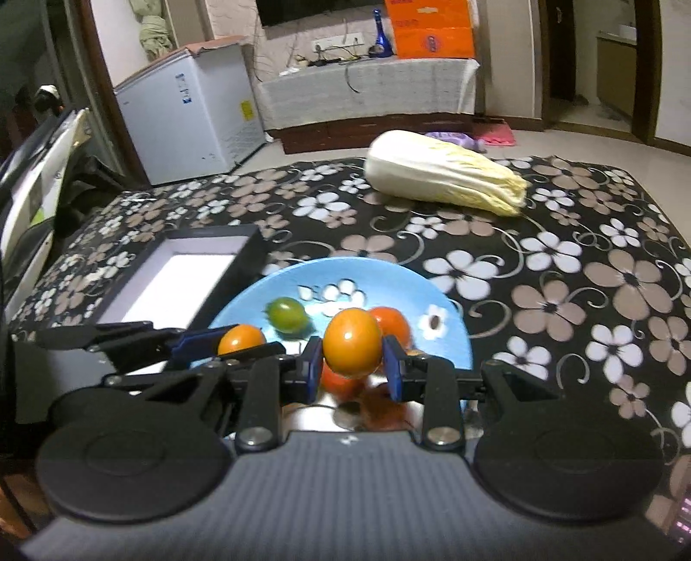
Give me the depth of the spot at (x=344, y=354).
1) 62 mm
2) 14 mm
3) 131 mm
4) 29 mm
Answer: 3) 131 mm
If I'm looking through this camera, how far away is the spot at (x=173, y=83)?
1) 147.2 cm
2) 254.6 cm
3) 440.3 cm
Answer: 1) 147.2 cm
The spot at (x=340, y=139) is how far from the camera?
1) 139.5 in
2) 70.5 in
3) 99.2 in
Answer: 2) 70.5 in
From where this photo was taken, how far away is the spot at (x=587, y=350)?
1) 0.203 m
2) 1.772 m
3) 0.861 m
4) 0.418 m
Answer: 1) 0.203 m
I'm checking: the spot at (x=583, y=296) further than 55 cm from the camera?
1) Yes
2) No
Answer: 2) No
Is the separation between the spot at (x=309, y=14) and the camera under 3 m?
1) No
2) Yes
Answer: 2) Yes
